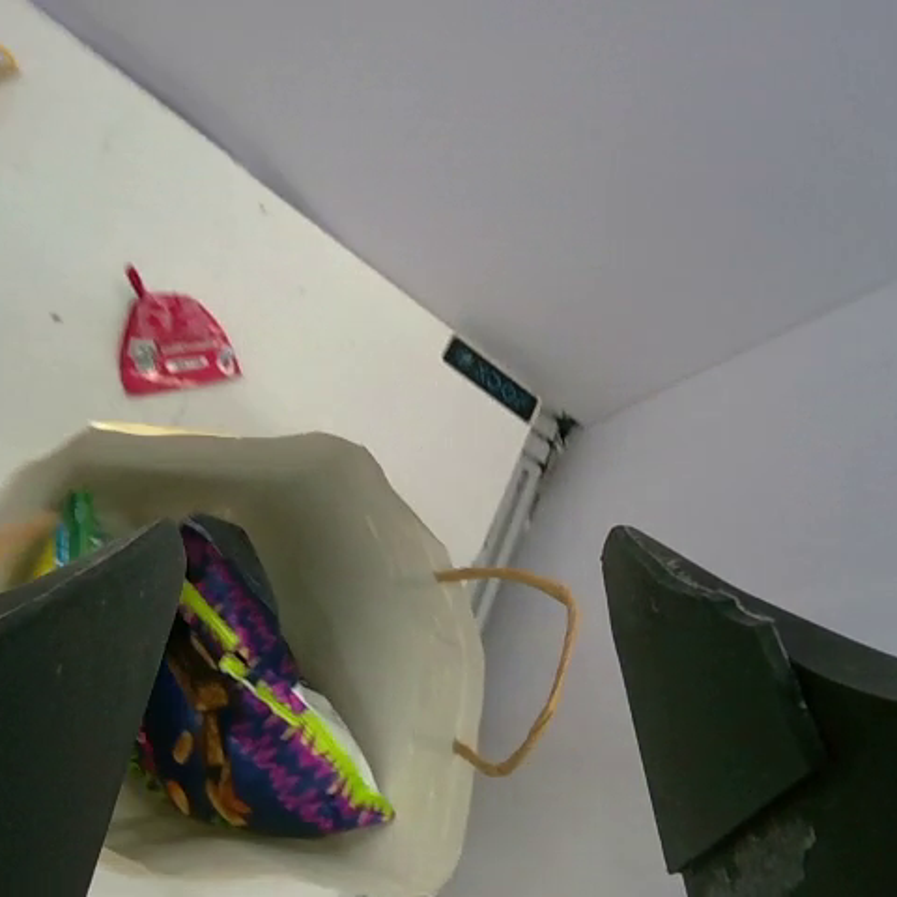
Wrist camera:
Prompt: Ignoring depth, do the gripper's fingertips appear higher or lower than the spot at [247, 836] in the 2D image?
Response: Higher.

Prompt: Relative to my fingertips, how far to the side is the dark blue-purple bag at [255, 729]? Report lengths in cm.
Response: Left by 6.9 cm.

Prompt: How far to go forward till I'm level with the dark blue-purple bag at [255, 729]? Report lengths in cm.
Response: 3.0 cm.

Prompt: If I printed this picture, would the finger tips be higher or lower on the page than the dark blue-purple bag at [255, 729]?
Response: Higher.

